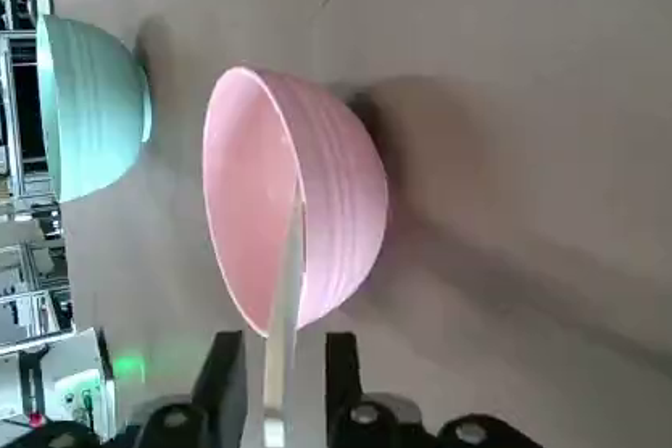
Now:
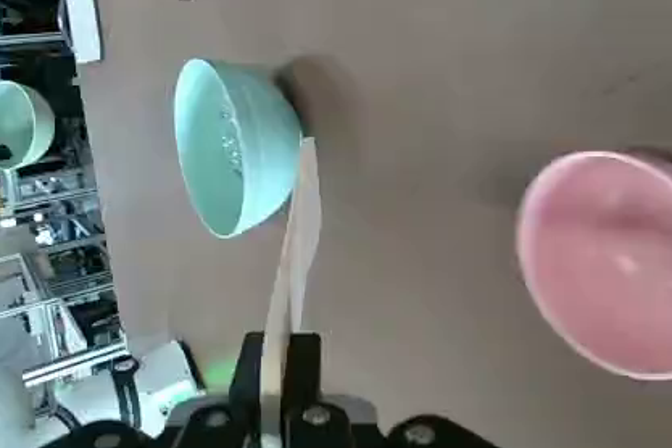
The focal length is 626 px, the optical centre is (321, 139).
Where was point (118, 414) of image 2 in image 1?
[20, 399]
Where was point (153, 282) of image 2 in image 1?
[86, 269]
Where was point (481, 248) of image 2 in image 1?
hidden
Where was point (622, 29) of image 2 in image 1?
out of view
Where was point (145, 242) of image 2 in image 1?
[81, 227]
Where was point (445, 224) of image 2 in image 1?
hidden
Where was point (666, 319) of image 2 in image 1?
hidden
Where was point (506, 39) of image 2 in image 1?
out of view
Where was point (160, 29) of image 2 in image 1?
[80, 4]
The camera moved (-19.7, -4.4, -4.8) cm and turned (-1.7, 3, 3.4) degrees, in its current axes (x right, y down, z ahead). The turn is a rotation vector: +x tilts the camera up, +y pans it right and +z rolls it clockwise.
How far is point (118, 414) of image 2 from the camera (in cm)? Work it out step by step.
Match in image 1: (20, 399)
Lens distortion: small
Corrected for the turn = (20, 399) rotated by (1.7, -3, -3.4) degrees = (-2, 403)
Shift in x = -2 - 118 = -120 px
Pixels from centre = -2 - 321 = -323 px
Depth = (focal length * move right - pixels from centre * move ahead) / shift = (626 * (-19.7) - (-323) * (-4.8)) / (-120) = (-12332.2 - 1550.4) / (-120) = -13882.6 / (-120) = 115.7 cm
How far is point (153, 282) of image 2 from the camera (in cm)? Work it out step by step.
Match in image 1: (86, 269)
Lens distortion: small
Corrected for the turn = (86, 269) rotated by (1.7, -3, -3.4) degrees = (57, 267)
Shift in x = 57 - 153 = -96 px
Pixels from centre = 57 - 321 = -264 px
Depth = (focal length * move right - pixels from centre * move ahead) / shift = (626 * (-19.7) - (-264) * (-4.8)) / (-96) = (-12332.2 - 1267.2) / (-96) = -13599.4 / (-96) = 141.7 cm
